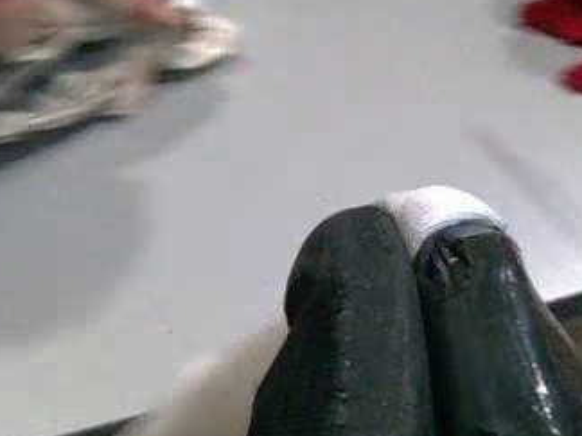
I need the actual distance from pixel (372, 356) to pixel (439, 314), not the on-screen one. Answer: About 0.011 metres.
What's the straight distance from pixel (530, 97) over to pixel (87, 320)? Answer: About 0.355 metres.
Tell me the distance from the viewpoint to pixel (415, 275). Answer: About 0.079 metres.
How far off is pixel (439, 314) from whoever took this picture? Answer: About 0.072 metres.
